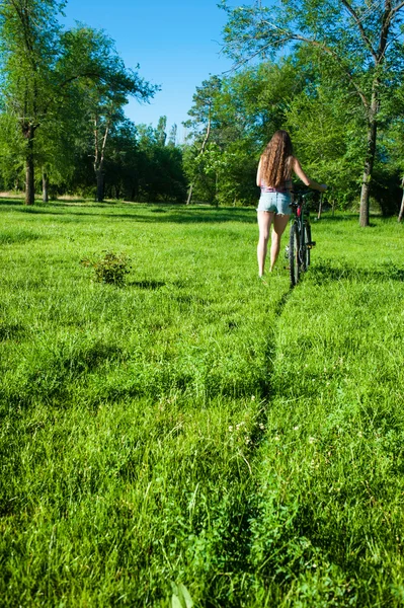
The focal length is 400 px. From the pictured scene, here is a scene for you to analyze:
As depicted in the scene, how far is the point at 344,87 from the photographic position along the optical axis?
724 inches

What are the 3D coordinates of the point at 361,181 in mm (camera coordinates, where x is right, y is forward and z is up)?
(7337, 18312, 5595)

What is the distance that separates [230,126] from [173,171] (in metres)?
15.5

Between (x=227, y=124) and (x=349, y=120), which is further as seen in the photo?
(x=227, y=124)

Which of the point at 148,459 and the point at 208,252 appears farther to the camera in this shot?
the point at 208,252

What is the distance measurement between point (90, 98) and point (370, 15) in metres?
32.4

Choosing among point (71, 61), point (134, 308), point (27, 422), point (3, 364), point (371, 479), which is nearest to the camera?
point (371, 479)

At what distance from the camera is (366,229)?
62.3ft

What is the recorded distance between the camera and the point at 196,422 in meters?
2.33

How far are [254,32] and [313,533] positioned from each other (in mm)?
19717

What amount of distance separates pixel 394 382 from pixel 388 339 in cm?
101

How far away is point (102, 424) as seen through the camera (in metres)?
2.29

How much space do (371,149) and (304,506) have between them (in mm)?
20107

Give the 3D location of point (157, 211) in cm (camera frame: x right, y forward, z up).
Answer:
(-332, 2975, 690)

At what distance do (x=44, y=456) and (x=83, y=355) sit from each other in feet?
4.29

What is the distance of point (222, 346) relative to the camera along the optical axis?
140 inches

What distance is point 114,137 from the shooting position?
175ft

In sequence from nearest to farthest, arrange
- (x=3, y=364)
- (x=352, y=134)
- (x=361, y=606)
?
(x=361, y=606), (x=3, y=364), (x=352, y=134)

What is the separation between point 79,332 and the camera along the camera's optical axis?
148 inches

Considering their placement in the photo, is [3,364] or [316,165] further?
[316,165]

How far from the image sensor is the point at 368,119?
18.1m

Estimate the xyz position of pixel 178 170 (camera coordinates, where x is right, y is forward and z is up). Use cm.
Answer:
(-384, 6588, 2197)

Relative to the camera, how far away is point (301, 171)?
621 centimetres
